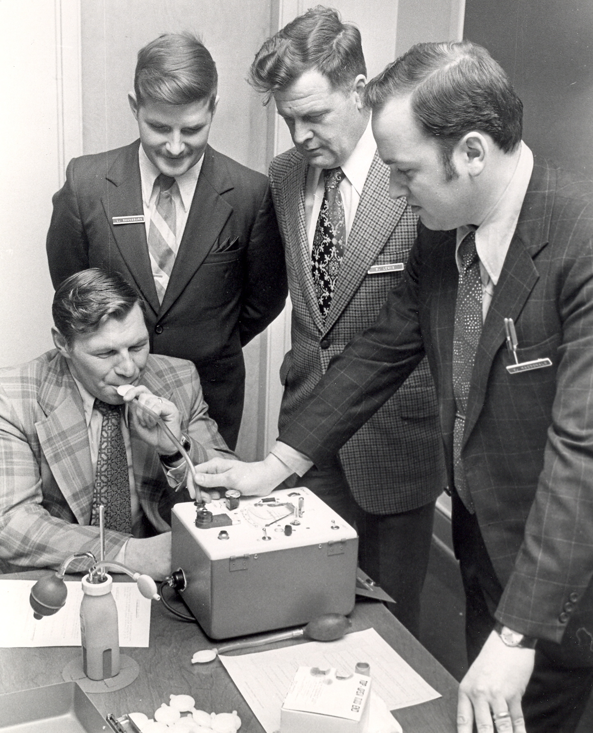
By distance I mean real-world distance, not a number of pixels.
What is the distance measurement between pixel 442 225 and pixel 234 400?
1.11m

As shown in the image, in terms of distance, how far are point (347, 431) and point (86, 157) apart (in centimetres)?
100

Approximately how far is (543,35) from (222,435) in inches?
55.2

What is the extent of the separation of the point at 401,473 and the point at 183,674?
102cm

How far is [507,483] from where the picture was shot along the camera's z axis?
4.98ft

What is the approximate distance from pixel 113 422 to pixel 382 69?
1.22 metres

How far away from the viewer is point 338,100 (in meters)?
1.95

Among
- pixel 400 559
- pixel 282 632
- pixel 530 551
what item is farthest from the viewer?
pixel 400 559

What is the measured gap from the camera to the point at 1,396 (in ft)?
6.45

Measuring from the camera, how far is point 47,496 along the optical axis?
2002 millimetres

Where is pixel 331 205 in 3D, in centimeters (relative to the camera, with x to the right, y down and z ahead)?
(9, -43, 211)

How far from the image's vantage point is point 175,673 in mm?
1399

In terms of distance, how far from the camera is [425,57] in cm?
140

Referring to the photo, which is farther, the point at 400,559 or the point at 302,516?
the point at 400,559

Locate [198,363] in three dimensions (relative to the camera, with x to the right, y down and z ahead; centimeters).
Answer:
(-29, -1, 231)

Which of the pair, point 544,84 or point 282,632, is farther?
point 544,84

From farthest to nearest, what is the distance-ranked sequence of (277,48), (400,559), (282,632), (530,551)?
(400,559) → (277,48) → (282,632) → (530,551)

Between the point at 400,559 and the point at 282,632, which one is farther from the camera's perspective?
the point at 400,559

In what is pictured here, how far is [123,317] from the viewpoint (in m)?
2.02

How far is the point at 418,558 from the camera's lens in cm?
242

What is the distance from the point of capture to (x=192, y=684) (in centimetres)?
137

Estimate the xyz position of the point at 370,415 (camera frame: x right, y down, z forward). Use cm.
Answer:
(17, 11, 186)

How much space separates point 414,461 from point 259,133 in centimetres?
104
